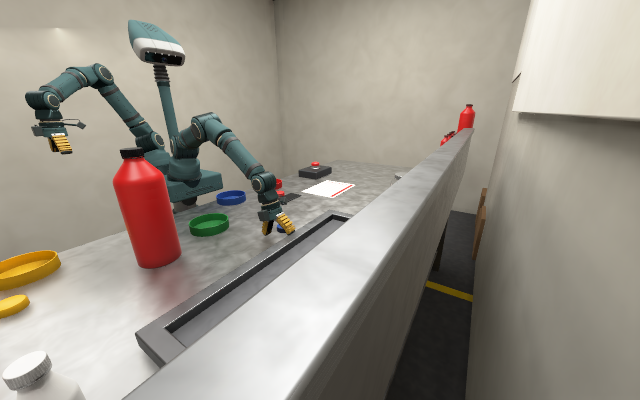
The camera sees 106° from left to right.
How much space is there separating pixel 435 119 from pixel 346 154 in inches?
55.06

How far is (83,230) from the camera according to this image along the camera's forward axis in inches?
97.01

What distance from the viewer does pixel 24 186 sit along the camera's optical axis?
2087 millimetres

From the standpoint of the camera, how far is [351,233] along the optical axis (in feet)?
0.851

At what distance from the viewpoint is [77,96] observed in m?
2.258

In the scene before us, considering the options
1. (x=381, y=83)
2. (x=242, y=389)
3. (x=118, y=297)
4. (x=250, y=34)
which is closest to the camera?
(x=242, y=389)

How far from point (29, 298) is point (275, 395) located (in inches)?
36.27

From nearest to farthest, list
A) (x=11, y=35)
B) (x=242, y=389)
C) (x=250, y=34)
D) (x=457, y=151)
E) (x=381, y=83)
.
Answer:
(x=242, y=389) → (x=457, y=151) → (x=11, y=35) → (x=381, y=83) → (x=250, y=34)

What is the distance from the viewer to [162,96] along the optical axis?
1.246m

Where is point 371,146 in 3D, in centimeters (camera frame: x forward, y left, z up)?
(375.6, -79.5, 82.6)

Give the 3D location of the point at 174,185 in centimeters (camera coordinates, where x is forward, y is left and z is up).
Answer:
(120.2, 71.9, 7.2)

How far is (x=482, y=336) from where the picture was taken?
1065 mm

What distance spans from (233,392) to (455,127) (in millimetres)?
3599

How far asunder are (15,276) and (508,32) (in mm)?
3953

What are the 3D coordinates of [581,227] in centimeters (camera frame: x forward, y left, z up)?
(38.8, -41.7, -4.4)

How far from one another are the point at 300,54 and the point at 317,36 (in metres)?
0.390

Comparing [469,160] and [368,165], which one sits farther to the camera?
[469,160]

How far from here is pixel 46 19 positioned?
6.647ft

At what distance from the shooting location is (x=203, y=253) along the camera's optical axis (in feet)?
2.727

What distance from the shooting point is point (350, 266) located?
0.670 feet

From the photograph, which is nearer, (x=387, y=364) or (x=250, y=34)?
(x=387, y=364)

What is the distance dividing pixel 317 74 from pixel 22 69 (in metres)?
3.196

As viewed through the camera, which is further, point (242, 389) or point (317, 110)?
point (317, 110)
